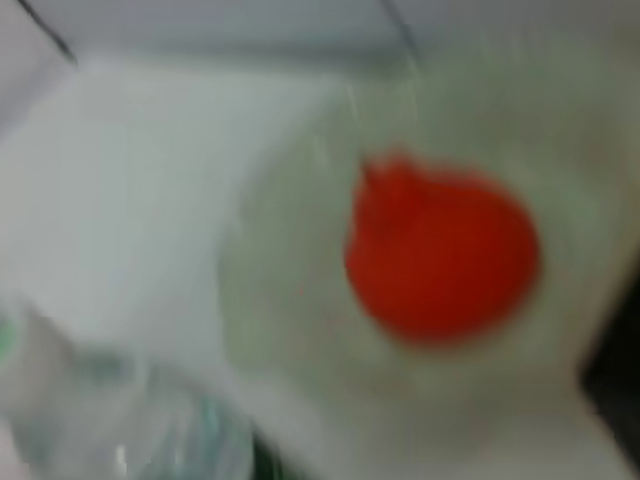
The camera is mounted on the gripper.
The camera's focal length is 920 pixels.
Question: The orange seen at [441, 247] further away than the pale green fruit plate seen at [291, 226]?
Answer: no

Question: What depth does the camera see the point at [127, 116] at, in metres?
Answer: 0.743

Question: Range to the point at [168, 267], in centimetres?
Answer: 56.6

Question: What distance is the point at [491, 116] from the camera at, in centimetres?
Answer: 46.8

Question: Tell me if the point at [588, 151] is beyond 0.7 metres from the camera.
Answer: no

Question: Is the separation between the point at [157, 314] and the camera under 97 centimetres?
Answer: yes

